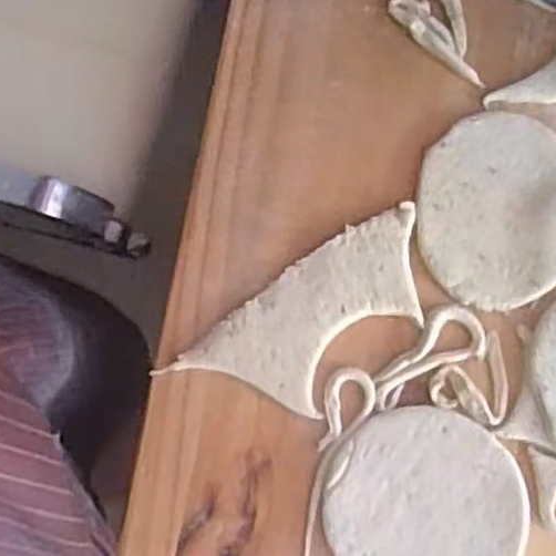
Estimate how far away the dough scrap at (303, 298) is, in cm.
47.7
